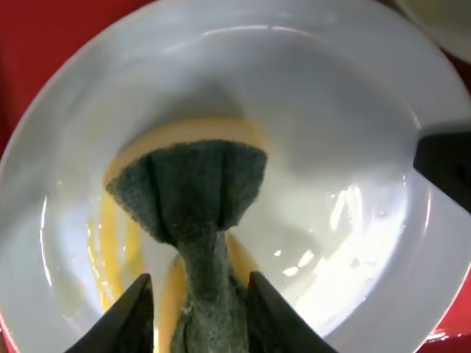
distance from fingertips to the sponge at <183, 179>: 3.3 cm
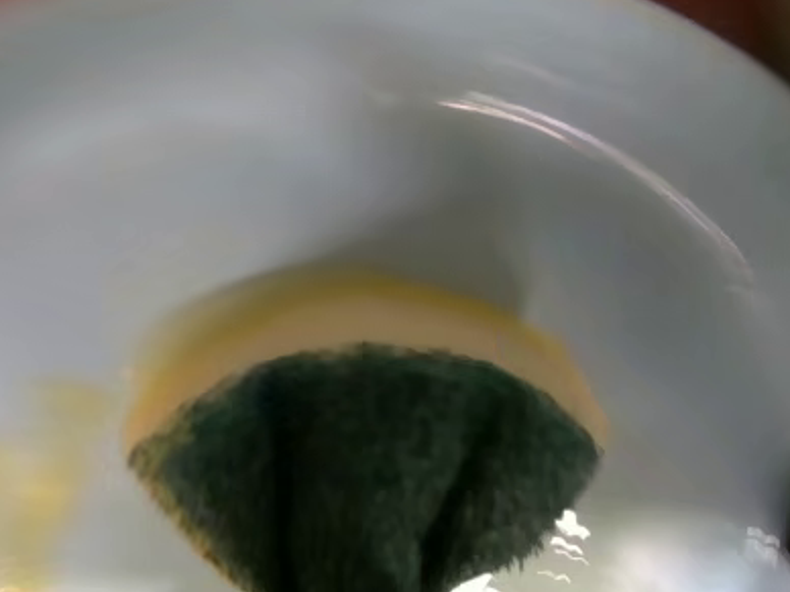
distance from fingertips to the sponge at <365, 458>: 2.6 cm
